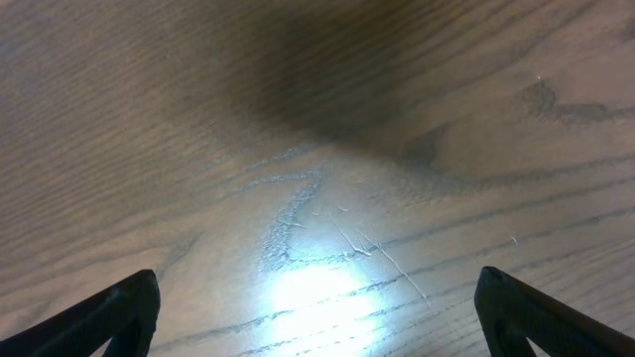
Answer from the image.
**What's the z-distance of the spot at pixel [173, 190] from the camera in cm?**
19.6 cm

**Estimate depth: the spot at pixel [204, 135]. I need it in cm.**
19.1 cm

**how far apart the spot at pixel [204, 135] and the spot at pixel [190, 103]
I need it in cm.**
2.0 cm

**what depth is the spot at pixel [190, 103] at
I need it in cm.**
19.0 cm

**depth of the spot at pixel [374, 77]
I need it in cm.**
17.9 cm

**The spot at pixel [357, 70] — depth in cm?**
18.0 cm

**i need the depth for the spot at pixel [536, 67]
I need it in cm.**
17.1 cm

